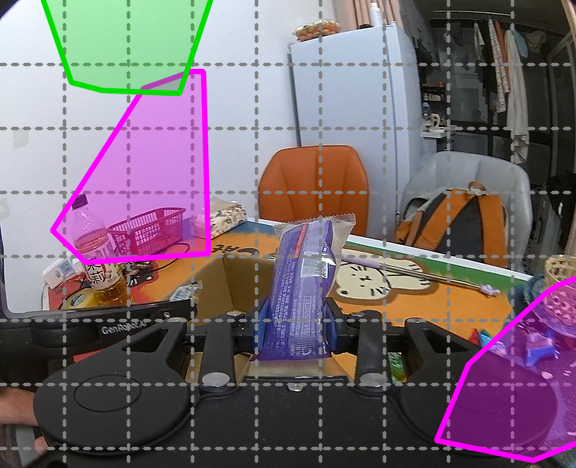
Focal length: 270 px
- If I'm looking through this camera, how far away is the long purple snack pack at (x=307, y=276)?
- approximately 5.2 inches
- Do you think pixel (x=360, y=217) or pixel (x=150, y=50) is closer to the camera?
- pixel (x=150, y=50)
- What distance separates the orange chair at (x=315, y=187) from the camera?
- approximately 45.8 inches
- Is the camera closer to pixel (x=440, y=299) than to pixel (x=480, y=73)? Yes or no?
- yes
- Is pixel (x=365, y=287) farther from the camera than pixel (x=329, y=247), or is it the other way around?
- pixel (x=365, y=287)
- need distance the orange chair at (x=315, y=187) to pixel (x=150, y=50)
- approximately 34.3 inches
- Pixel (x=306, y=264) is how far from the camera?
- approximately 5.5 inches
